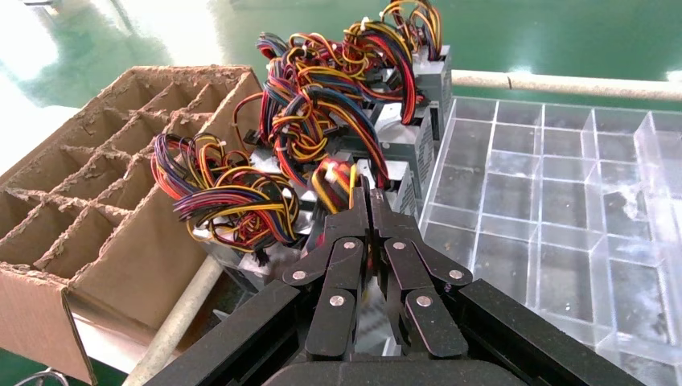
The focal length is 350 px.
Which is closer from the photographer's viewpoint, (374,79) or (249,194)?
(249,194)

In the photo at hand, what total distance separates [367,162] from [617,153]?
0.44 meters

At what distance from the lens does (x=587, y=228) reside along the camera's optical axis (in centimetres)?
48.5

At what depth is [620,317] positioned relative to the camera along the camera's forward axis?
0.41m

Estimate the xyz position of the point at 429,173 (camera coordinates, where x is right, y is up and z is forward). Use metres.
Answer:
(0.136, 0.037, 0.557)

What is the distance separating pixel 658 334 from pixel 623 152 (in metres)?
0.30

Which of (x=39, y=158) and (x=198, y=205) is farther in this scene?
(x=39, y=158)

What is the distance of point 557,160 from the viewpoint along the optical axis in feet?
1.87

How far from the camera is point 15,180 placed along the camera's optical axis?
49.5cm

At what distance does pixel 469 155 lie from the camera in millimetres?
603

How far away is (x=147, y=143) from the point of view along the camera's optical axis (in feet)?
1.92

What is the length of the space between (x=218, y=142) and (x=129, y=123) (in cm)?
24.2

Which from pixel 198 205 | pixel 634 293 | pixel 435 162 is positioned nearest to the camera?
pixel 198 205

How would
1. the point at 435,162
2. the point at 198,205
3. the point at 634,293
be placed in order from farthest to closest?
the point at 435,162
the point at 634,293
the point at 198,205

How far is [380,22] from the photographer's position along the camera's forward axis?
411 mm

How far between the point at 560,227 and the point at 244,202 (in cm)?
43.8

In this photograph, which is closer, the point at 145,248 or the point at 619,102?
the point at 145,248

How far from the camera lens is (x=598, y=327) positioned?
40.4 cm

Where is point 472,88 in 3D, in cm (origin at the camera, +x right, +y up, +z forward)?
(25.0, 21.1, 67.6)

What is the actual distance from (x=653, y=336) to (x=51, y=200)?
756 mm

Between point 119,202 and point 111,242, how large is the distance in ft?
0.39

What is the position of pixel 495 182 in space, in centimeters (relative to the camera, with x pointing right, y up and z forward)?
(24.2, 2.2, 55.9)

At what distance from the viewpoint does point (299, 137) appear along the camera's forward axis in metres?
0.35
